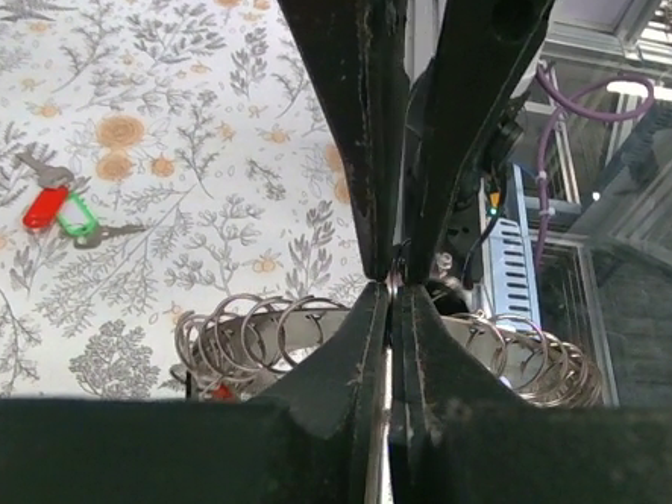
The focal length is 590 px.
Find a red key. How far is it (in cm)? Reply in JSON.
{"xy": [50, 201], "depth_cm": 46.6}
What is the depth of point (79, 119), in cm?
52.4
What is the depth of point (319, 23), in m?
0.10
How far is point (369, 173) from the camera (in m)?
0.13
